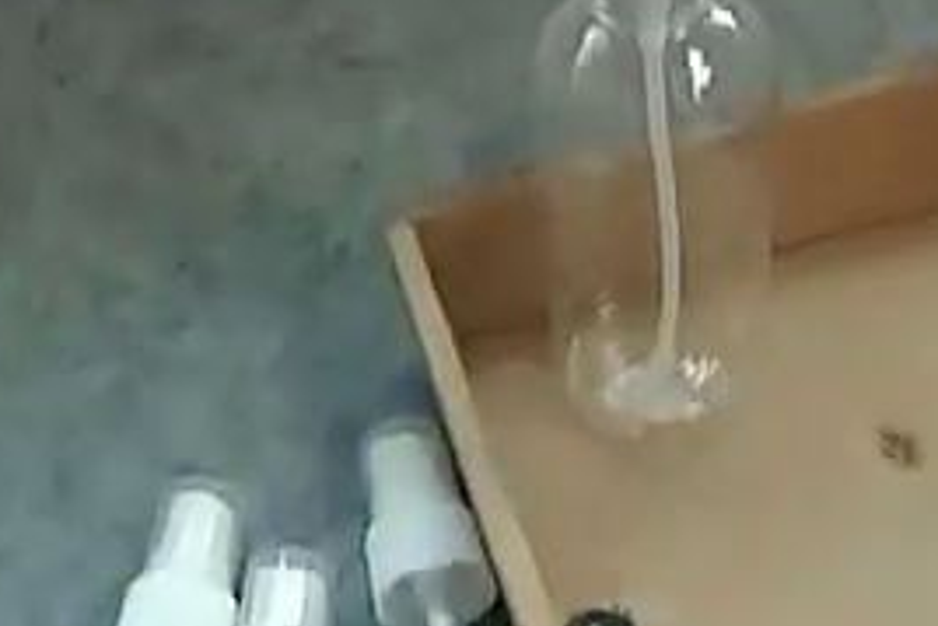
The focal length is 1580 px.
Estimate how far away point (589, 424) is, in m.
0.320
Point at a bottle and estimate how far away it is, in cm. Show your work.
Location: (656, 71)
Opposite edges: (540, 48), (771, 48)
Apparent span = 771 − 540 = 231 px
Physical span ≈ 3.8 cm
Distance = focal length × physical span ÷ apparent span = 1580 × 3.8 ÷ 231 = 26.0 cm
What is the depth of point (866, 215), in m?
0.336
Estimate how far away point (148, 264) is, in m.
0.374
